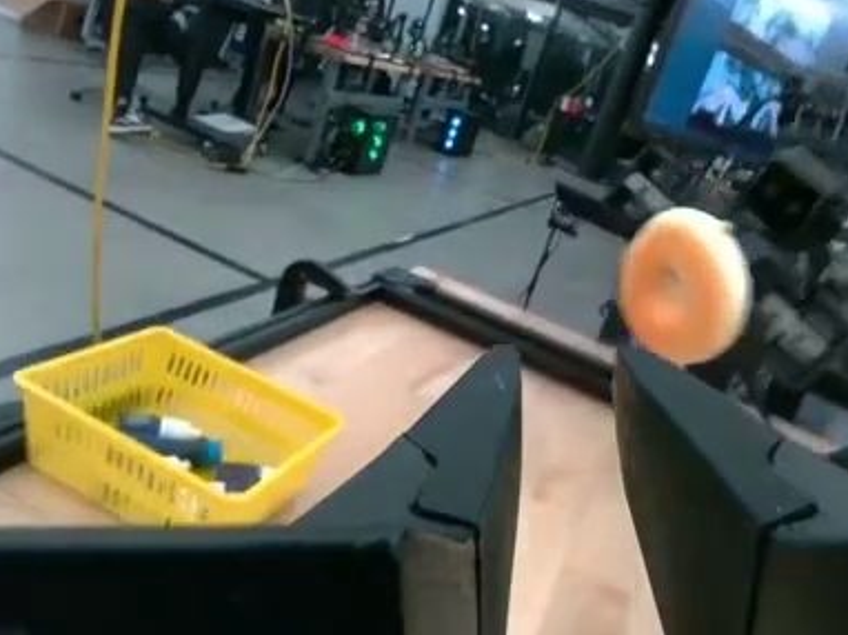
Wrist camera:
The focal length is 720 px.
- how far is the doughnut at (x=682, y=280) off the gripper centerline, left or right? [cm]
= right: 9.2
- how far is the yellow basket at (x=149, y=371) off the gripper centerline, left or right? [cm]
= left: 24.5
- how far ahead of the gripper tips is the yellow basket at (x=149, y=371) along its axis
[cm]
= 32.4
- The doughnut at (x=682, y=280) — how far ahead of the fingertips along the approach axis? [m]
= 0.276
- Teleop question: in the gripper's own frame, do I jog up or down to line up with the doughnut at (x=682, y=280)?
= down
